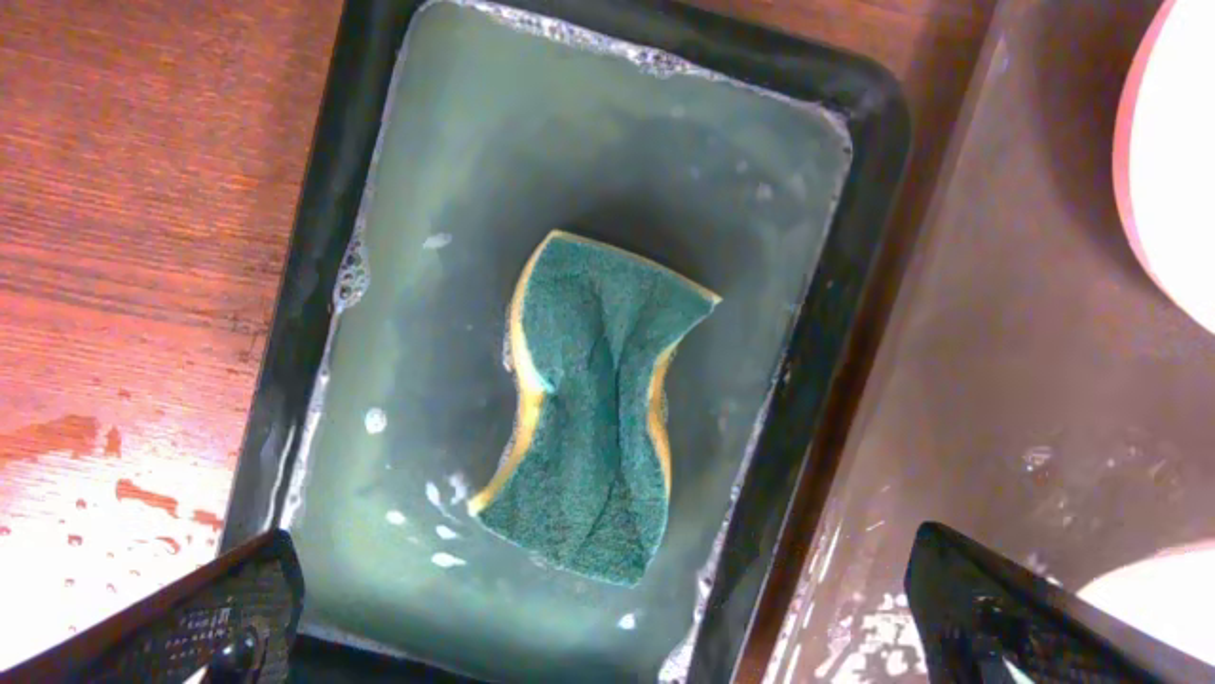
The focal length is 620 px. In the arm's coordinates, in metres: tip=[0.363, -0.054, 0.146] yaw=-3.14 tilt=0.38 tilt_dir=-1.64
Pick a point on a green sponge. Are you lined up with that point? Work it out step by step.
Green sponge: pixel (591, 411)
Spot straight below the gripper: (596, 410)
Error right in the image ≈ -0.001 m
Error up in the image ≈ -0.001 m
Image right, in the arm's axes = (cos(yaw), sin(yaw)) = (cos(-3.14), sin(-3.14)) = (-1.000, -0.002)
Image up, in the arm's axes = (-sin(yaw), cos(yaw)) = (0.002, -1.000)
Move = error right · image right + error up · image up = -0.001 · (-1.000, -0.002) + (-0.001) · (0.002, -1.000) = (0.001, 0.001) m
Goal = tip + move = (0.363, -0.054) + (0.001, 0.001) = (0.364, -0.053) m
Length of the move = √(0.001² + 0.001²) = 0.001 m
Lined up (within 0.02 m)? 0.001 < 0.02, so yes
